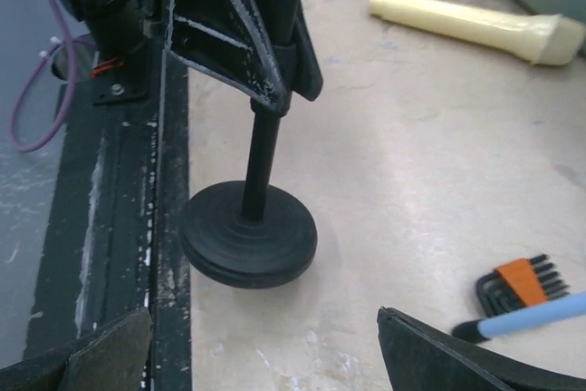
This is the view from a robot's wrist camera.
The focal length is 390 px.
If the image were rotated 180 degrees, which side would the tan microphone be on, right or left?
left

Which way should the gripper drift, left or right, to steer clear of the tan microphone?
left

